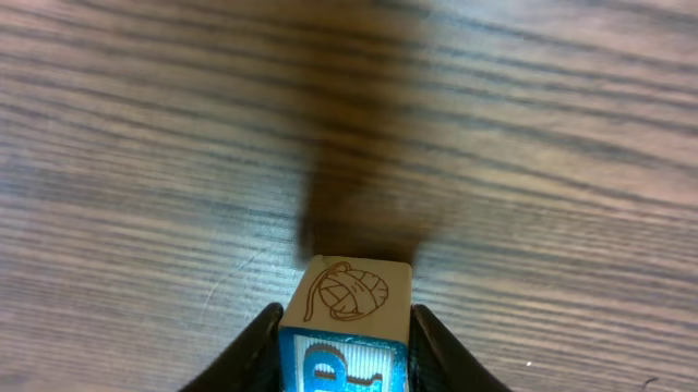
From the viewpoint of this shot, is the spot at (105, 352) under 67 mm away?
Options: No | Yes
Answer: No
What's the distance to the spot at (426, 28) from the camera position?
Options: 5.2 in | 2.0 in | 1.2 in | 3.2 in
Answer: 3.2 in
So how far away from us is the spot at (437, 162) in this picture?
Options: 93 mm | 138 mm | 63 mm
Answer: 93 mm
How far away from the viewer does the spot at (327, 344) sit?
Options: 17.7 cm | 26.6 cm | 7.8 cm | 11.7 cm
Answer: 7.8 cm
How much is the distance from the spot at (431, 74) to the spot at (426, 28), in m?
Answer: 0.010 m
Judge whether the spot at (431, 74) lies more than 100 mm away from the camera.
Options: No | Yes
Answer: No
